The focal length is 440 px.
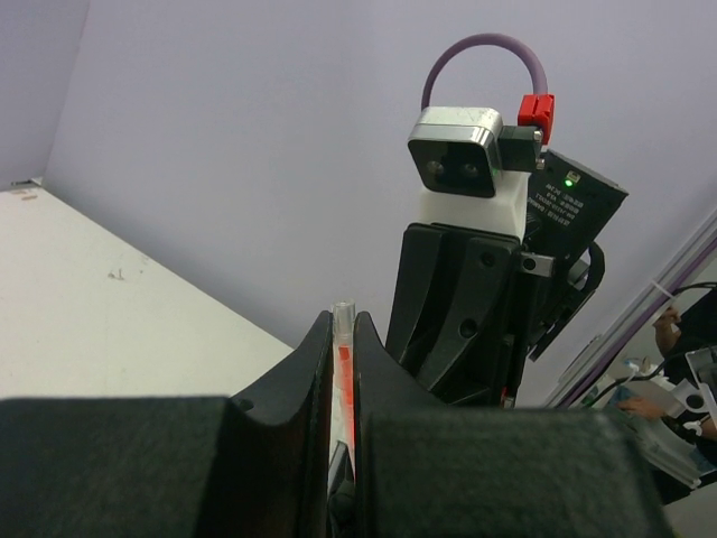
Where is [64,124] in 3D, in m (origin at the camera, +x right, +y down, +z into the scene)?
(-0.565, -0.277, 0.810)

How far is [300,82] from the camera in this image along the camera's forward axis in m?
0.701

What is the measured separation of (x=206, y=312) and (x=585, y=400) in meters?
0.659

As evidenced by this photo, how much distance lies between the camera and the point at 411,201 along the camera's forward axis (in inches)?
28.24

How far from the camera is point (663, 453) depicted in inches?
46.82

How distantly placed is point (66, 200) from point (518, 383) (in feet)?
3.070

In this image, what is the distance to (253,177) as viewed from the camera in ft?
2.500

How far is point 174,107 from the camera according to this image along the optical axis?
75.6 centimetres

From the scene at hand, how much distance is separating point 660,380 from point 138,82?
105.2cm

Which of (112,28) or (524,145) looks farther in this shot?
(112,28)

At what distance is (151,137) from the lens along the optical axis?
0.781m

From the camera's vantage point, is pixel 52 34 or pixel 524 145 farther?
pixel 52 34

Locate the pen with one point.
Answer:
(344,359)

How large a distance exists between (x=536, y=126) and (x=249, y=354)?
2.014 feet

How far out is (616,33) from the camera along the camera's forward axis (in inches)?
23.30

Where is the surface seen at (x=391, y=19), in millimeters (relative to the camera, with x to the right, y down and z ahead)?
(39, -377, 647)

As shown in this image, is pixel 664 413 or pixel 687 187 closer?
pixel 687 187

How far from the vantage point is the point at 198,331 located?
0.702 meters
